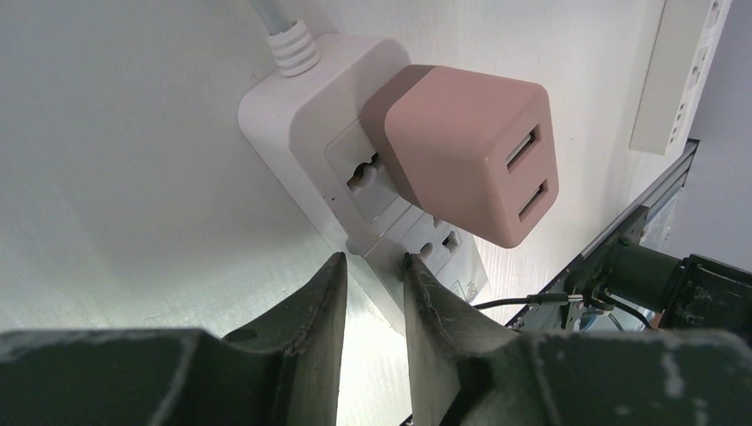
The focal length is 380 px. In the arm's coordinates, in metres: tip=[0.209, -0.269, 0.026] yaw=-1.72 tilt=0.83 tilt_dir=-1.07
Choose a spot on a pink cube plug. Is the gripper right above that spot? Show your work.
Pink cube plug: at (466, 164)
Where the gripper would land: (342, 241)
Offset right in the picture: about -0.014 m (measured in the arm's xy plane; from this camera angle, the point appears right of the landing spot)
Offset up in the picture: about 0.053 m
Picture right, in the arm's axes = (cos(yaw), sin(yaw)) = (cos(-1.72), sin(-1.72)) = (-0.149, -0.989)
Picture up, in the arm's axes = (-sin(yaw), cos(yaw)) = (0.989, -0.149)
Move = offset right * picture right + offset up * picture up = -0.014 * (-0.149, -0.989) + 0.053 * (0.989, -0.149) = (0.055, 0.006) m
Goal = tip + move = (0.209, -0.269) + (0.055, 0.006) = (0.264, -0.263) m
Distance to move = sqrt(0.055^2 + 0.006^2) = 0.055 m
Lined up (within 0.02 m)? 0.055 >= 0.02, so no
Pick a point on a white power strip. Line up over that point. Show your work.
White power strip: at (302, 106)
Where the gripper would land: (342, 241)
Offset right in the picture: about -0.033 m
Offset up in the picture: about 0.063 m
Picture right, in the arm's axes = (cos(yaw), sin(yaw)) = (cos(-1.72), sin(-1.72)) = (-0.149, -0.989)
Picture up, in the arm's axes = (-sin(yaw), cos(yaw)) = (0.989, -0.149)
Move = offset right * picture right + offset up * picture up = -0.033 * (-0.149, -0.989) + 0.063 * (0.989, -0.149) = (0.067, 0.023) m
Goal = tip + move = (0.209, -0.269) + (0.067, 0.023) = (0.276, -0.246) m
Distance to move = sqrt(0.067^2 + 0.023^2) = 0.071 m
Already lined up (within 0.02 m)? 0.071 >= 0.02, so no
